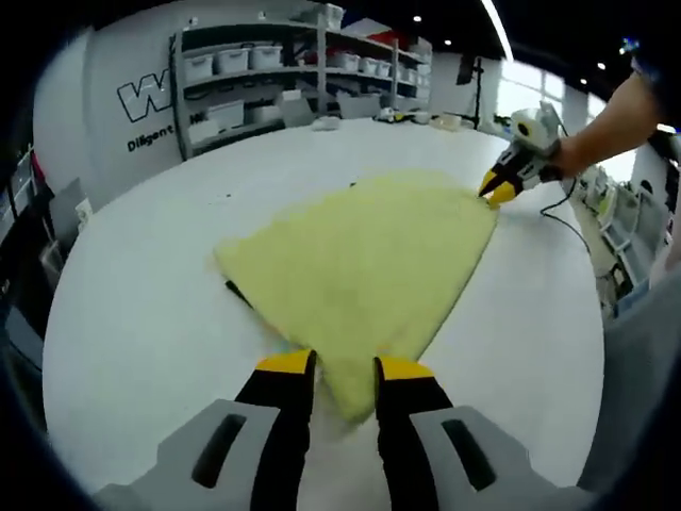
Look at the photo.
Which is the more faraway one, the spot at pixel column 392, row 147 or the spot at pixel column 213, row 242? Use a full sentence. Between the spot at pixel column 392, row 147 and the spot at pixel column 213, row 242, the greater distance from the camera belongs to the spot at pixel column 392, row 147.
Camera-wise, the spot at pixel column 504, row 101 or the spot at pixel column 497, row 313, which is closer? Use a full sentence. Between the spot at pixel column 497, row 313 and the spot at pixel column 504, row 101, the nearer to the camera turns out to be the spot at pixel column 497, row 313.
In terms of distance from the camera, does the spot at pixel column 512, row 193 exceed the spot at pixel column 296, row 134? No
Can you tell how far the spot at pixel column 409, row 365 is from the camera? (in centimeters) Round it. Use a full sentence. Judging by eye, the spot at pixel column 409, row 365 is 10 cm from the camera.
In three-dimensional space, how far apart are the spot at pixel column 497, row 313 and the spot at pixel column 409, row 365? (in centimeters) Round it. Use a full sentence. The spot at pixel column 497, row 313 and the spot at pixel column 409, row 365 sit about 13 cm from each other.
